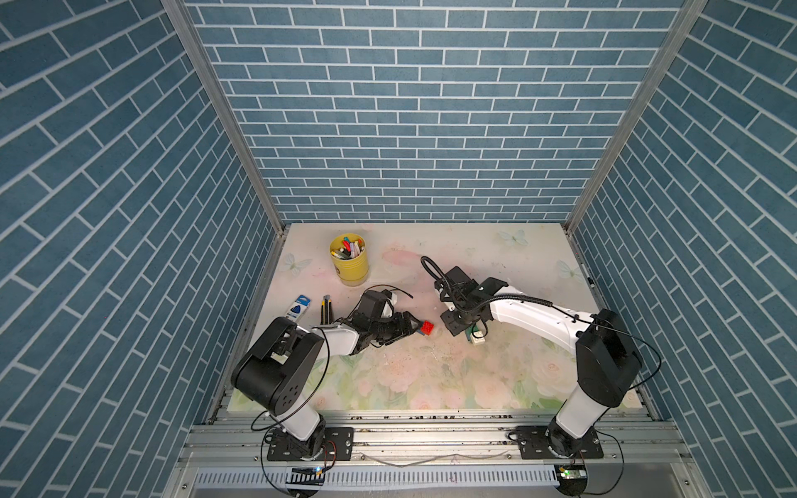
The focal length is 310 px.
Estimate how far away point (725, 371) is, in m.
0.654
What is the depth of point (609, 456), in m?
0.740
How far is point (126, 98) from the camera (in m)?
0.598
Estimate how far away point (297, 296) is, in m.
1.017
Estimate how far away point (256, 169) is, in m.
1.050
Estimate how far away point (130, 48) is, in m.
0.614
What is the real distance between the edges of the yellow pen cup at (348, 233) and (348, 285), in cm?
17.2
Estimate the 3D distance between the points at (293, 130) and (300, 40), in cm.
25.6
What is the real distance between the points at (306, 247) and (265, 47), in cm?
64.2
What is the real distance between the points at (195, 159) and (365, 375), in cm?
73.4
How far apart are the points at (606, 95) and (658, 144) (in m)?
0.200
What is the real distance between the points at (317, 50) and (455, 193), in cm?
61.2
